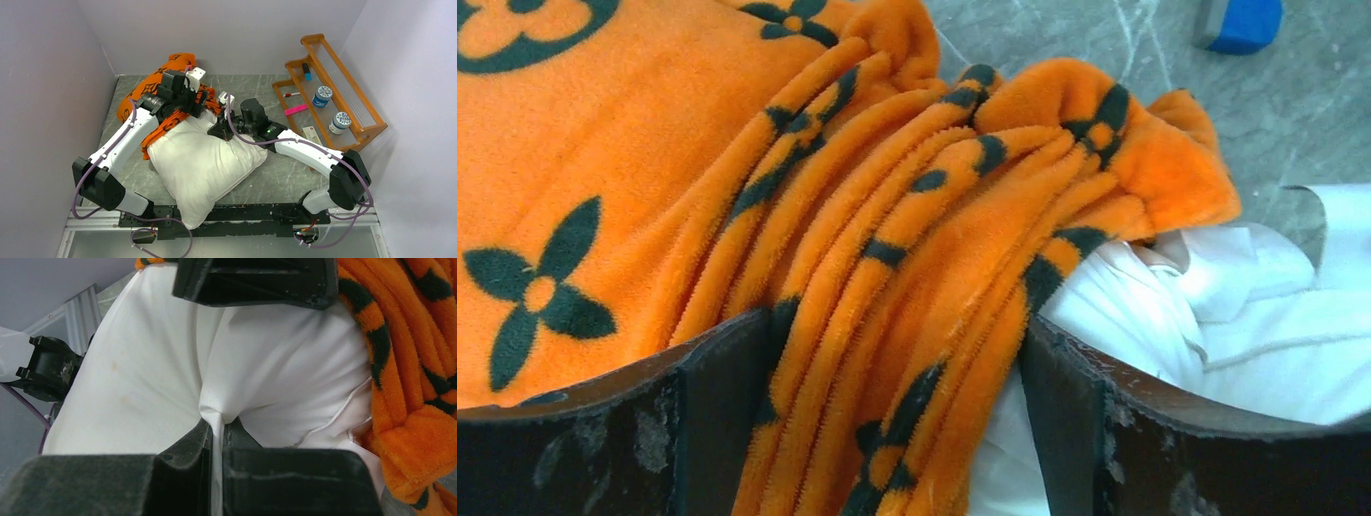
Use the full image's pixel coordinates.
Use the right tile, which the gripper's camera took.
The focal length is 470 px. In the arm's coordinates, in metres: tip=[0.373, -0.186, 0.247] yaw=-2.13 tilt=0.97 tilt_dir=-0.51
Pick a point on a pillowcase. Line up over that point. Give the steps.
Pillowcase: pixel (888, 269)
Where the gripper would land: (893, 314)
Error right in the picture ≈ 0.001 m
Error up in the picture ≈ 0.014 m
Picture right, in the arm's axes = (cos(yaw), sin(yaw)) = (cos(-2.13), sin(-2.13)) = (-0.531, -0.848)
Picture up, in the arm's axes = (-sin(yaw), cos(yaw)) = (0.848, -0.531)
Move = error right × picture right + error up × picture up = 0.001 × (-0.531, -0.848) + 0.014 × (0.848, -0.531) = (0.011, -0.008) m
New position = tip + move = (0.373, -0.186) + (0.011, -0.008) = (0.384, -0.194) m
Length of the move = √(0.011² + (-0.008)²) = 0.014 m
Lined up before moving (within 0.02 m)? 0.014 < 0.02, so yes
